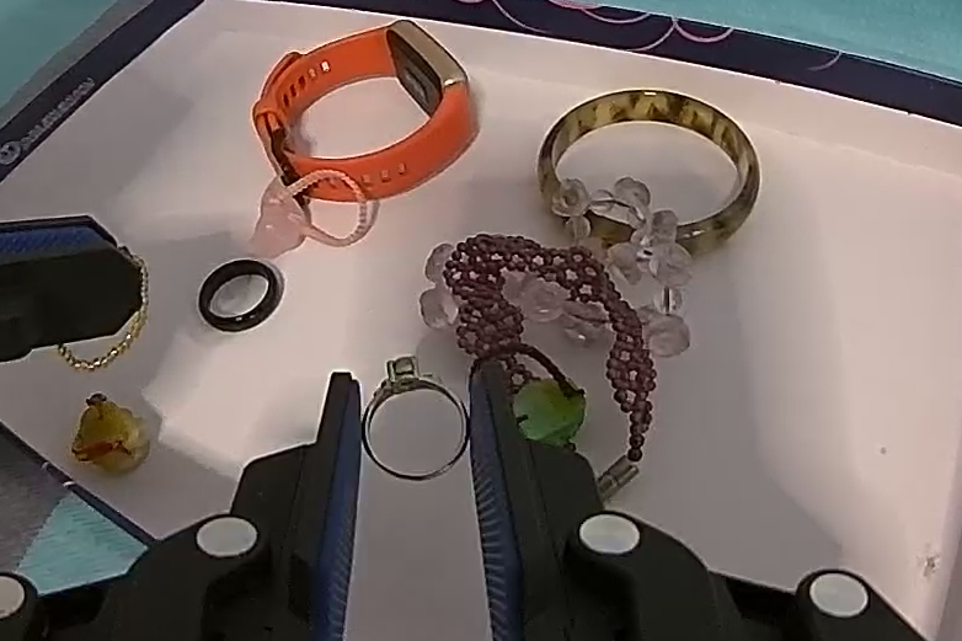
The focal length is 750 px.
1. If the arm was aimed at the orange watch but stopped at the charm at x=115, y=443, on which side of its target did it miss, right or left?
Left
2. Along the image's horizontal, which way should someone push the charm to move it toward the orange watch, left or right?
Right
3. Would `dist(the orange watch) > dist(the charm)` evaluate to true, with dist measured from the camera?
Yes
